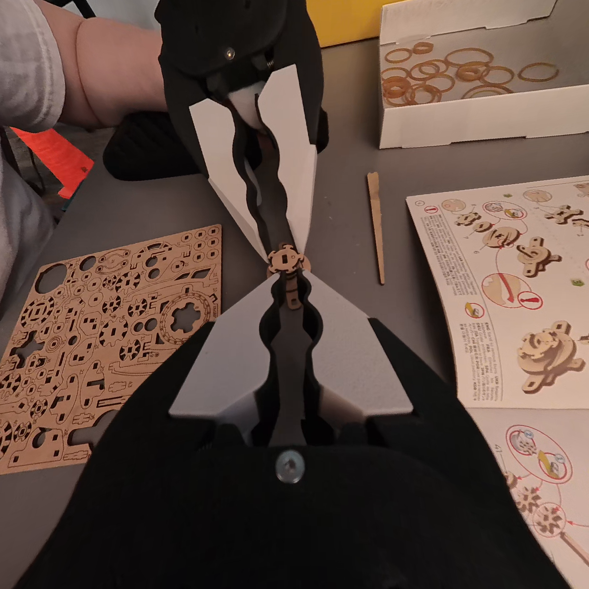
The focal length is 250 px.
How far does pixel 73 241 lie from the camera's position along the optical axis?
244 mm

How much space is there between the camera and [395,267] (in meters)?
0.170

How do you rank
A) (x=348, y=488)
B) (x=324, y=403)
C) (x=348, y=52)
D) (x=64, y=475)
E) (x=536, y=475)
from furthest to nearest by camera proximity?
(x=348, y=52), (x=64, y=475), (x=536, y=475), (x=324, y=403), (x=348, y=488)

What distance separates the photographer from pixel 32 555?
13.4 centimetres

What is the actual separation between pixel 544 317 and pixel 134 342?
24.8 centimetres

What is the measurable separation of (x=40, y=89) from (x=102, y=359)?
11.78 inches

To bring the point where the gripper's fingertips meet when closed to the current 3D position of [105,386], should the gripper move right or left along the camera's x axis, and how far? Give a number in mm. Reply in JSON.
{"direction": "left", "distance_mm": 127}

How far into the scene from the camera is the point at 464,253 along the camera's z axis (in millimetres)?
152

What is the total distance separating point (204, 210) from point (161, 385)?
0.194m

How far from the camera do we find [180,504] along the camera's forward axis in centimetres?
4.5

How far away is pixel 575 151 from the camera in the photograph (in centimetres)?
18.3

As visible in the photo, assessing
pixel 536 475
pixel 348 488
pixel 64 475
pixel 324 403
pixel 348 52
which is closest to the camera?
pixel 348 488

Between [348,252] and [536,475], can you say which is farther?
[348,252]

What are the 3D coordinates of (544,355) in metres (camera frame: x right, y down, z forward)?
(0.120, 0.029, 0.119)

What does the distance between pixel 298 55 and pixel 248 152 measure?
0.094 m

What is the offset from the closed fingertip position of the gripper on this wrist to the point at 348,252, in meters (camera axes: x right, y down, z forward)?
(0.041, -0.017, 0.029)

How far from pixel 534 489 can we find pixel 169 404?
0.513ft

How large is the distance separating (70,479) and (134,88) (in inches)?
13.83

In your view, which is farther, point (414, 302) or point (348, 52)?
point (348, 52)

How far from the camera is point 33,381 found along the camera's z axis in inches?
7.07

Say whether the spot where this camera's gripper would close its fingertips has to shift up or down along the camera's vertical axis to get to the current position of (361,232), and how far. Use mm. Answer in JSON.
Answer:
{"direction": "up", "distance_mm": 33}

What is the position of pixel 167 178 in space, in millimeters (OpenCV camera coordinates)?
(-135, -123, 262)

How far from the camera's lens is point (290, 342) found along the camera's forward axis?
0.161 meters

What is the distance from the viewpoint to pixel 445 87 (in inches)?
9.38

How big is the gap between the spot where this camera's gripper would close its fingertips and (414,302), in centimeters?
8.0

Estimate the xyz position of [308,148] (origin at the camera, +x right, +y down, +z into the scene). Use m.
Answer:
(0.008, -0.083, 0.140)

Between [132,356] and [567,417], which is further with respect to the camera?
[132,356]
